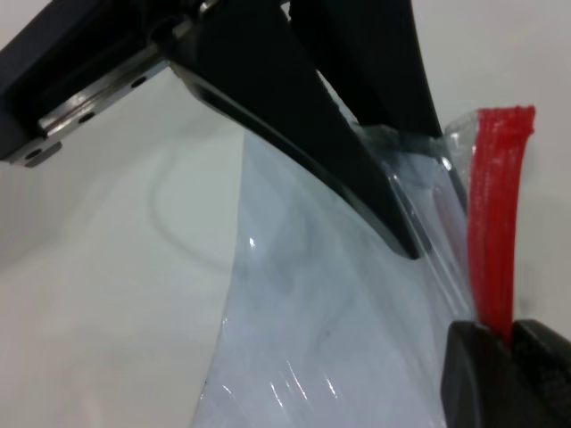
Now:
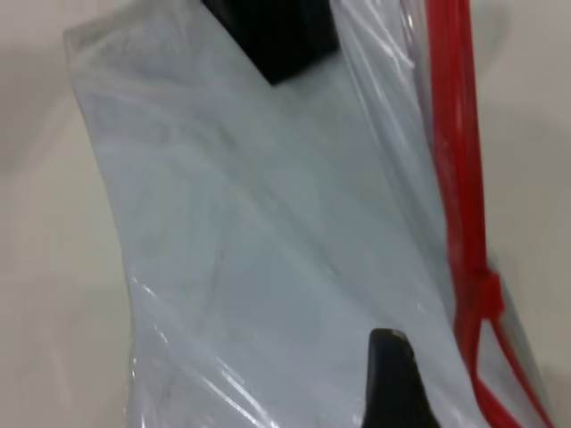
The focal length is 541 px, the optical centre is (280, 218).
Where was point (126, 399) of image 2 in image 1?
out of view
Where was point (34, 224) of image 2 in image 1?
[64, 269]
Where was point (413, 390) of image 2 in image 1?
on the gripper
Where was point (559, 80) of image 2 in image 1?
out of view
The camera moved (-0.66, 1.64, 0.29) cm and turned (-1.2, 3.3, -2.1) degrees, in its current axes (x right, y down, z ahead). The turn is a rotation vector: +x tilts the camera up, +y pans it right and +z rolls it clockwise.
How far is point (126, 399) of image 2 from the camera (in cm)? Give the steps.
Same point in image 1: out of view, so can't triangulate
Depth by eye ~ 29.7 cm
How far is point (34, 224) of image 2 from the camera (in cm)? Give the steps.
Same point in image 1: (64, 269)
Lens distortion: small
With the camera's turn undone = (64, 269) rotated by (1.2, -3.3, 2.1) degrees = (26, 250)
Disparity in y = 250 - 224 = 26 px
Pixels from centre = 250 - 218 = 32 px
Depth = (focal length * move down - pixels from centre * move ahead) / disparity = (541 * 1.64 - 32 * 0.29) / 26 = (887.24 - 9.28) / 26 = 877.96 / 26 = 33.8 cm
